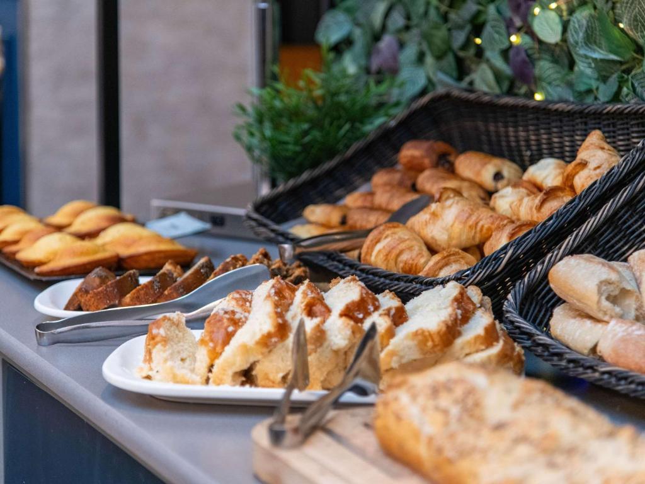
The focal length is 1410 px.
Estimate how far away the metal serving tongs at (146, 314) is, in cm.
135.1
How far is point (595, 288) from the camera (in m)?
1.275
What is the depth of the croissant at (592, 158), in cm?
146.9
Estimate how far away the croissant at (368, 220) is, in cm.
163.8
